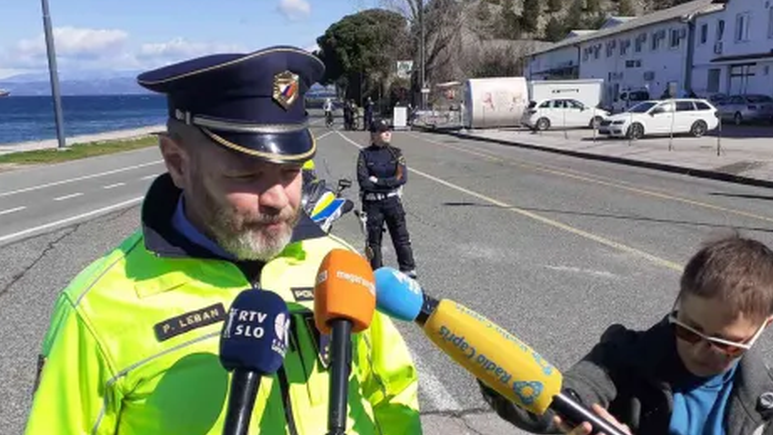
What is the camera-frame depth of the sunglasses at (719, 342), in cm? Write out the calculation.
Edges: (667, 315), (766, 327)
Physical span across the view ≈ 16.3 cm
Span in pixels = √((766 - 667)² + (327 - 315)²) = 100 px
Focal length ≈ 780 px
Distance from the camera = focal length × physical span / span in pixels = 780 × 16.3 / 100 = 127.1 cm
